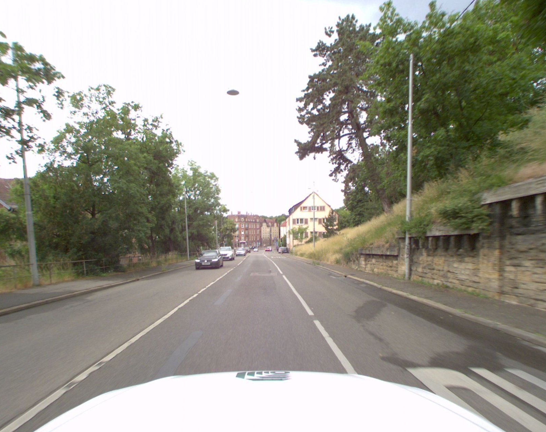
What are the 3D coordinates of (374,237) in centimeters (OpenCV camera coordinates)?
(521, 118, 1737)

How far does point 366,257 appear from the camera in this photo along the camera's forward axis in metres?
18.3

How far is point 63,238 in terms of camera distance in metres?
16.6

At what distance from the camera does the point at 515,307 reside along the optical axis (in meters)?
7.27

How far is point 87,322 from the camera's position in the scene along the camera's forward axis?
22.2 feet

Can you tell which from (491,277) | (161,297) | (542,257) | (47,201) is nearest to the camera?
(542,257)

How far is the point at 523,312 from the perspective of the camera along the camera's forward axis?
22.4 ft

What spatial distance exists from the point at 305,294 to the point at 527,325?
565cm

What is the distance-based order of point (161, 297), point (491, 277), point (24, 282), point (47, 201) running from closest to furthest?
point (491, 277)
point (161, 297)
point (24, 282)
point (47, 201)

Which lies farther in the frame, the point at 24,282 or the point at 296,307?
the point at 24,282

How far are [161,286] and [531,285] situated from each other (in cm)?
1177

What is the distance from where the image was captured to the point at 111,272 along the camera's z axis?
62.7 feet

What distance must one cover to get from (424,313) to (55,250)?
15954 millimetres

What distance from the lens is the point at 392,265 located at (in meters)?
15.0

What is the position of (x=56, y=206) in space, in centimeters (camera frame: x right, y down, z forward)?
(-1080, -44, 1602)

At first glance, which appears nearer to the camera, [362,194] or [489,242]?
[489,242]

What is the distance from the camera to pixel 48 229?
1648 cm

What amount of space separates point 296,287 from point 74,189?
13247mm

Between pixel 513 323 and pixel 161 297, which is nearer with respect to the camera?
pixel 513 323

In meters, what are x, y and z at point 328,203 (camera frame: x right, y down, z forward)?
(11.87, -2.39, 73.60)

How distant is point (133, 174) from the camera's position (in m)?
22.4

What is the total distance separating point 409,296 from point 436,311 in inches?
82.4

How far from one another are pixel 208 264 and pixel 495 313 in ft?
65.6
